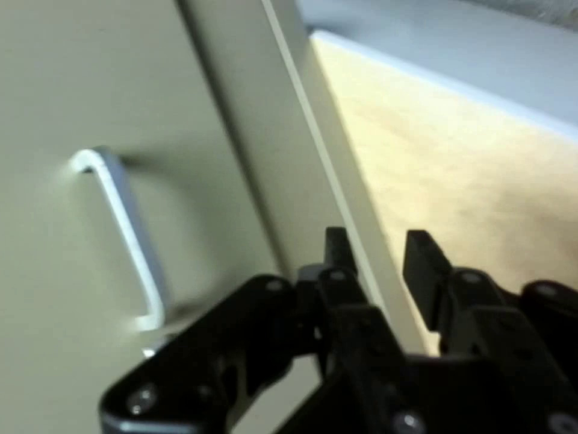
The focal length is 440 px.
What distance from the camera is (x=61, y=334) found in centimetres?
20.4

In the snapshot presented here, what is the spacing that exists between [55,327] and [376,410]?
180mm

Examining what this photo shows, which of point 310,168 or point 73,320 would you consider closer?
point 73,320

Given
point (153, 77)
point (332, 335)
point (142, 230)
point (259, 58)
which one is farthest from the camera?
point (259, 58)

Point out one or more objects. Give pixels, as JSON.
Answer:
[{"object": "handle", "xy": [124, 235]}]

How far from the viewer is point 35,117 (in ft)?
0.705

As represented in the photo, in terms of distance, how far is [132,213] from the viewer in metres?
0.206

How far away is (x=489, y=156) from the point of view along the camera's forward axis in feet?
1.027

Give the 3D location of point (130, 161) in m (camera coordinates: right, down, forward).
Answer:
(-0.086, -0.030, 0.240)

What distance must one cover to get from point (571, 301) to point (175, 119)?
0.720ft

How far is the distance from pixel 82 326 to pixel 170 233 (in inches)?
2.55

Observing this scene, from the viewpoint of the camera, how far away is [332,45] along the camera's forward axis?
36.0 centimetres

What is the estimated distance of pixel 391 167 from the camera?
369 mm

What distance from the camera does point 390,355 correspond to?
8.8 centimetres

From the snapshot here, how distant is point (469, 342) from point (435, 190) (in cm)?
25.9

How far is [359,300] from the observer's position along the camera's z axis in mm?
116

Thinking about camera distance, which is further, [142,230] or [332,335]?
[142,230]

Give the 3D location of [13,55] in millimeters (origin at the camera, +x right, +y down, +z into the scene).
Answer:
(-134, -78, 214)
